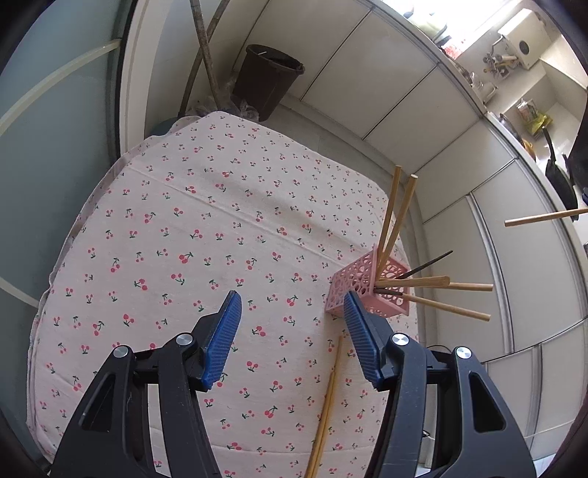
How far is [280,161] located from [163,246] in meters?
0.265

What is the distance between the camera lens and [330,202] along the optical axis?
0.428m

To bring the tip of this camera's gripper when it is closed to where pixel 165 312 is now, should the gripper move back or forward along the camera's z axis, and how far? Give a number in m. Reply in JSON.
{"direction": "forward", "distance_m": 0.085}

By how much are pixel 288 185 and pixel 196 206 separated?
6.62 inches

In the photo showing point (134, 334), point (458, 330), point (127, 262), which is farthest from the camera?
point (458, 330)

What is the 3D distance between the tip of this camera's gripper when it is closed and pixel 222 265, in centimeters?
17.2

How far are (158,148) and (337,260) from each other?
0.356 m

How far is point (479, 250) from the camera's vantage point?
0.687 metres

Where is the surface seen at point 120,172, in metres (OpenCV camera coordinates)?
(-0.254, -0.099, 0.251)

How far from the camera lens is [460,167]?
2.920 feet

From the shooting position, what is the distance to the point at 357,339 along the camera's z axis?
0.291 ft

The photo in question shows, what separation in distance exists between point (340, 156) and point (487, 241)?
81.3 cm

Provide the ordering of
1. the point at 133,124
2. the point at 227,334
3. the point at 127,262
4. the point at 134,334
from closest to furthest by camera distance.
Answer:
the point at 227,334
the point at 134,334
the point at 127,262
the point at 133,124

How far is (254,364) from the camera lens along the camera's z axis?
0.780 ft

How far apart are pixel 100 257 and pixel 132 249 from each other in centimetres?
4.5

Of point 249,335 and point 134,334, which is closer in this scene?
point 134,334

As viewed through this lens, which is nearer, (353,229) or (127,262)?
(127,262)

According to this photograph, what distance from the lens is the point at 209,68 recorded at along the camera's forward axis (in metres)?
0.365

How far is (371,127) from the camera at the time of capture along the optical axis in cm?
105.5

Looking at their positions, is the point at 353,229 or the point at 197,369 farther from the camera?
the point at 353,229

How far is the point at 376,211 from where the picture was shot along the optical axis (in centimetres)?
50.4

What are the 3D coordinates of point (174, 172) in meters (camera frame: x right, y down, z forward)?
(-0.180, -0.101, 0.299)

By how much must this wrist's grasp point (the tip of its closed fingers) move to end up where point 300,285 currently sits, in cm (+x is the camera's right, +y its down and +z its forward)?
(1.1, 3.0, 19.1)

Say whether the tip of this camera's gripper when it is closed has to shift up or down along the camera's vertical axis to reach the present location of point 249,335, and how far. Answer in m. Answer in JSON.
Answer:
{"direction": "down", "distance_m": 0.079}

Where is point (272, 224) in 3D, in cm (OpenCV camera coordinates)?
(-3.2, -2.4, 34.5)

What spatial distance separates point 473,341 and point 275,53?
4.620 ft

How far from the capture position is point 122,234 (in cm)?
22.3
